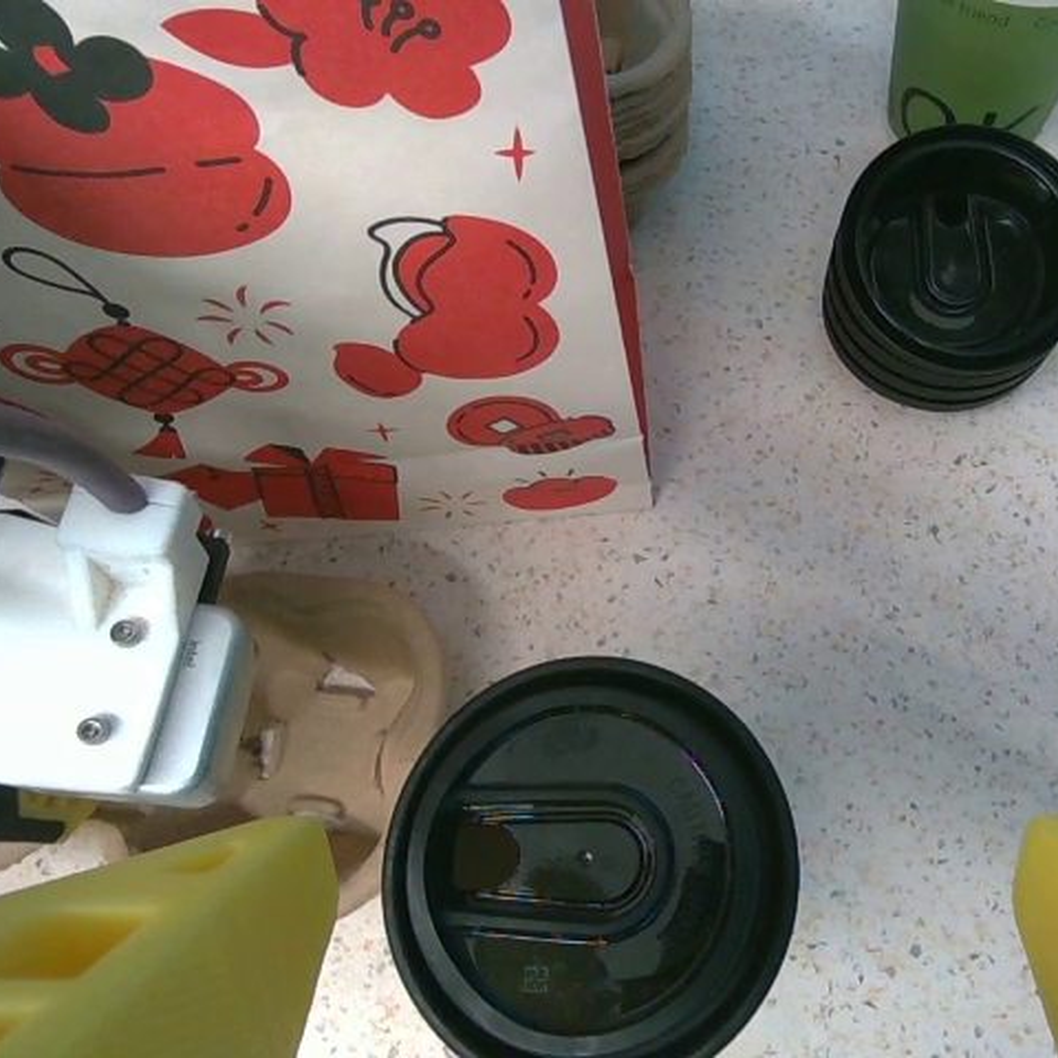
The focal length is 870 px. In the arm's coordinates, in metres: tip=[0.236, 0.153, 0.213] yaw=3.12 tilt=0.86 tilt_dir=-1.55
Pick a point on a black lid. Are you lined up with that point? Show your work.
Black lid: pixel (594, 862)
Going straight down, the gripper lands at: (690, 880)
Error right in the image ≈ -0.019 m
Error up in the image ≈ 0.004 m
Image right, in the arm's axes = (cos(yaw), sin(yaw)) = (cos(3.12), sin(3.12)) = (-1.000, 0.022)
Image up, in the arm's axes = (-sin(yaw), cos(yaw)) = (-0.022, -1.000)
Move = error right × image right + error up × image up = -0.019 × (-1.000, 0.022) + 0.004 × (-0.022, -1.000) = (0.019, -0.004) m
New position = tip + move = (0.236, 0.153) + (0.019, -0.004) = (0.255, 0.149) m
Length of the move = √(0.019² + (-0.004)²) = 0.019 m
Lined up (within 0.02 m)? 0.019 < 0.02, so yes
